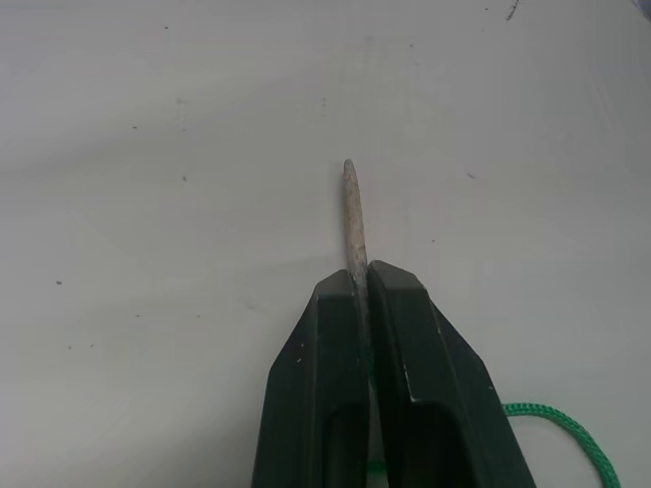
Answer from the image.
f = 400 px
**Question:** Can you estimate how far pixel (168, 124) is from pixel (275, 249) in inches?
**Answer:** around 2 in

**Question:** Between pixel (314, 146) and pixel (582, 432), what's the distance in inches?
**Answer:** around 4 in

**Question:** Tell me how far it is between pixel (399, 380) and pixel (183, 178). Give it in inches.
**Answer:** around 3 in

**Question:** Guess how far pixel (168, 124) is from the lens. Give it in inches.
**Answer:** around 5 in

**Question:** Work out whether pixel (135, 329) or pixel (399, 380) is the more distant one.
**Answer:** pixel (135, 329)

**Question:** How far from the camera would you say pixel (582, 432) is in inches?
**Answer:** around 3 in

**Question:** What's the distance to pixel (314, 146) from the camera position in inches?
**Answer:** around 5 in

